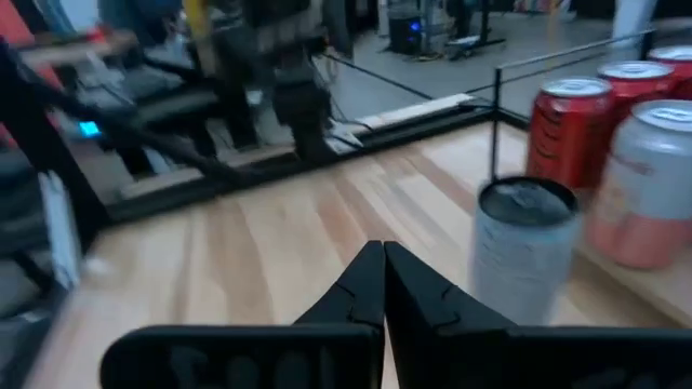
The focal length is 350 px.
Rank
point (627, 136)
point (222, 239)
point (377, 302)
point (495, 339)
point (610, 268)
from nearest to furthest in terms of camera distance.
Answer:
point (495, 339), point (377, 302), point (627, 136), point (610, 268), point (222, 239)

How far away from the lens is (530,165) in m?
0.35

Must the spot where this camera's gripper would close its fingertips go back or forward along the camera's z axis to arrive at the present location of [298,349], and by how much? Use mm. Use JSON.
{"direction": "back", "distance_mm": 75}

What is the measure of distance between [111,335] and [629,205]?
1.601 ft

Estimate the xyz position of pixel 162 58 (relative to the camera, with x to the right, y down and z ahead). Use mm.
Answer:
(-591, -434, 1100)

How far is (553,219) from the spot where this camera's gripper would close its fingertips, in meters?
0.12

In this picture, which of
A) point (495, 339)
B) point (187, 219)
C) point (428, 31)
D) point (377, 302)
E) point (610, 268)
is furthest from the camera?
point (428, 31)

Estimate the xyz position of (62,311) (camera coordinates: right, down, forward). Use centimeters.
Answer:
(-33.3, 13.4, 40.2)

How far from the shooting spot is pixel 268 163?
0.61 meters

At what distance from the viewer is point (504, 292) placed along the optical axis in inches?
8.48

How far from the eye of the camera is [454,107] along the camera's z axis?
72.3 cm

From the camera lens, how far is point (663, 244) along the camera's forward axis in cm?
26.3

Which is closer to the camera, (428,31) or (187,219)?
(187,219)

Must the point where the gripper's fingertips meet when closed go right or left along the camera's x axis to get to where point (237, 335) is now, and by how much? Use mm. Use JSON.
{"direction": "left", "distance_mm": 22}

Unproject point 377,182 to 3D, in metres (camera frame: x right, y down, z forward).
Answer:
(0.044, -0.022, 0.549)

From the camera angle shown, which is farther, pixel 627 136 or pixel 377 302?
pixel 627 136

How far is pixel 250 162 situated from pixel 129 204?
0.672ft

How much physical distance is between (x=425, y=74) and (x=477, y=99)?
3.52m

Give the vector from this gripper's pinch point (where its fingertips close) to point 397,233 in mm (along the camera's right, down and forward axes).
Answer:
(48, 28, 327)

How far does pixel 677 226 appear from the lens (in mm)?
252

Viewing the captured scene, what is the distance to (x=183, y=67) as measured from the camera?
997mm

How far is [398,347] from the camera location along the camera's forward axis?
0.09 metres

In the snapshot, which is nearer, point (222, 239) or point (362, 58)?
point (222, 239)

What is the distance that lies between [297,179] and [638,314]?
462mm

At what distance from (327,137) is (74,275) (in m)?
0.43

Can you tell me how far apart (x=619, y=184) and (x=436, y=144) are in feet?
1.25

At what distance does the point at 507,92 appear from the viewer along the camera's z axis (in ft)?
10.36
